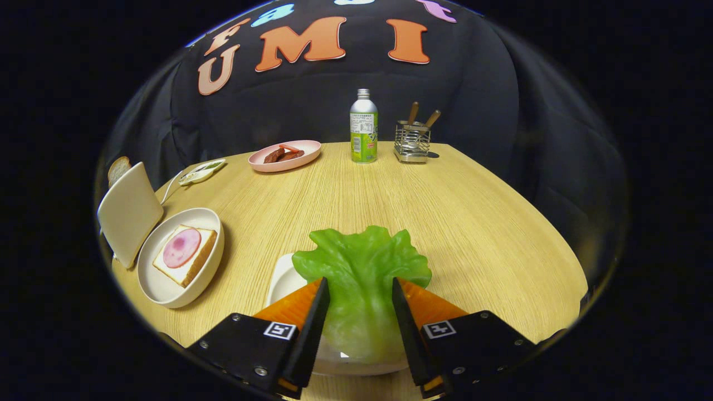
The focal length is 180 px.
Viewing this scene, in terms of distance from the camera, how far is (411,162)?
17.20 inches

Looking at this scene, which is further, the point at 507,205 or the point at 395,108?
the point at 395,108

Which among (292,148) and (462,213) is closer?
(462,213)

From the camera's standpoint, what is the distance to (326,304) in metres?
0.12

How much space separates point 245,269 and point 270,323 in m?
0.14

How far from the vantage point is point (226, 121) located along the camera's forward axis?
23.23 inches

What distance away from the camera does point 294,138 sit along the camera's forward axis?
67.5 centimetres

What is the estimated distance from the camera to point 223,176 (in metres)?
0.42

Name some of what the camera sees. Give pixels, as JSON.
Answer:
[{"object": "bread", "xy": [185, 254]}]

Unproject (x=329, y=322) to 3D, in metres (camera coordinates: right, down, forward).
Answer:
(-0.024, 0.099, 0.111)

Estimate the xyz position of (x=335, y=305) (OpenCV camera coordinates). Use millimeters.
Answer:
(-21, 88, 124)

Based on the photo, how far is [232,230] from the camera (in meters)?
0.23

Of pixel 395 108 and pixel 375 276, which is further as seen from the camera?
pixel 395 108

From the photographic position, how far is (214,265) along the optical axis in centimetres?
14.2

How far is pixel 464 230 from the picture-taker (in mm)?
215

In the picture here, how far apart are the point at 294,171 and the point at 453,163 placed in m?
0.41

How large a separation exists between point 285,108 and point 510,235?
0.82m

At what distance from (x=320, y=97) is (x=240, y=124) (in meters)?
0.40
